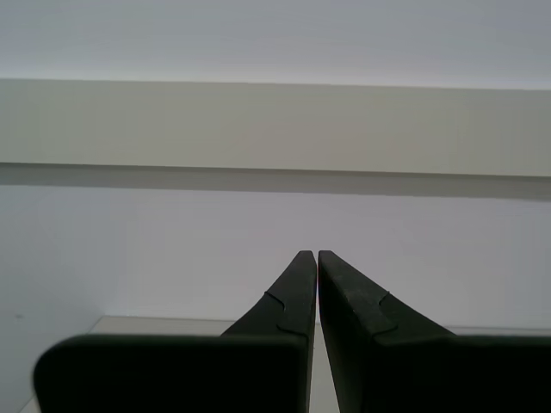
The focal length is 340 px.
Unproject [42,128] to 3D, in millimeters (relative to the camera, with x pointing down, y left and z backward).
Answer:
(-111, 323, -450)

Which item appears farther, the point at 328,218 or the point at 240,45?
the point at 328,218

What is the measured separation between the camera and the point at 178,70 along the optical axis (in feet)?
1.525

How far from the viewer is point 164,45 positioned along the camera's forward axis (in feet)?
1.491

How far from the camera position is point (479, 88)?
1.458 ft

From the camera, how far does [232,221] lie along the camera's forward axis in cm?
54.9

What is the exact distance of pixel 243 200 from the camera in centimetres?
53.7

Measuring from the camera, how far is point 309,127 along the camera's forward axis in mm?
456

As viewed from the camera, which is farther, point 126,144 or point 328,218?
point 328,218

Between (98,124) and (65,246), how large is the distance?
0.775 feet

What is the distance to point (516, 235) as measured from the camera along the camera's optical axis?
569 mm

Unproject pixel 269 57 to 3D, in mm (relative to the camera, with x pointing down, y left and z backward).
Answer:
(-211, 17, -462)

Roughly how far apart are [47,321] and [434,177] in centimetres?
71.5

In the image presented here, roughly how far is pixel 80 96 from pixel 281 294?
479mm

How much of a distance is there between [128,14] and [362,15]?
12.26 inches

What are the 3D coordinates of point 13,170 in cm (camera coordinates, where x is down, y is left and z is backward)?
(-6.1, 41.2, -51.1)

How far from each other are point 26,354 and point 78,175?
0.991ft

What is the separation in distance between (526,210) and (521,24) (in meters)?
0.284

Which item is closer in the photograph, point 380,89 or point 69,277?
point 380,89

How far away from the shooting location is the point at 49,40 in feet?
1.477

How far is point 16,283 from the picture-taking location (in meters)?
0.580
